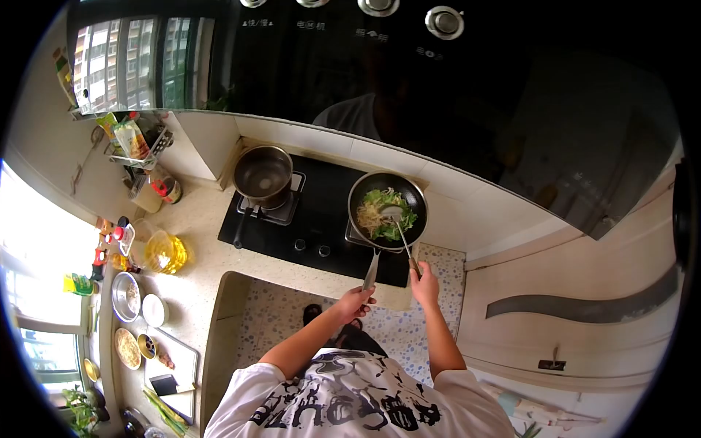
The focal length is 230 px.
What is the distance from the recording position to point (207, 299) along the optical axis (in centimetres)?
69.1

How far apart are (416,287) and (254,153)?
72.3 centimetres

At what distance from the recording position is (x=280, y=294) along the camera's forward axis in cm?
146.2

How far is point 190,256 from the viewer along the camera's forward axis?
0.741 meters

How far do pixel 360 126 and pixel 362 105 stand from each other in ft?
0.172

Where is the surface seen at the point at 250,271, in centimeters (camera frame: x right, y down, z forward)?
(-36.7, 19.7, 76.5)

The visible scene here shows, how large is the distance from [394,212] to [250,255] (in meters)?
0.553

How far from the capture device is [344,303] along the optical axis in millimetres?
559

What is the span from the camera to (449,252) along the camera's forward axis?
1.884 metres

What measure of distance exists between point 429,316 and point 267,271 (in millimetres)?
572

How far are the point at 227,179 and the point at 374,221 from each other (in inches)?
25.48

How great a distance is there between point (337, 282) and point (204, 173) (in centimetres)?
66.7

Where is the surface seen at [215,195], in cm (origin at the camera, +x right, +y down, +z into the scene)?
(-58.7, -10.2, 85.7)

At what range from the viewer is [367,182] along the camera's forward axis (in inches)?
32.66

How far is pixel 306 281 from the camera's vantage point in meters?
0.792

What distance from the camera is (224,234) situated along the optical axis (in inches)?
30.99

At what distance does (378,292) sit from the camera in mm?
824

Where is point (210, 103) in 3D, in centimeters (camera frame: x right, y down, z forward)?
(-88.2, -72.7, 108.4)
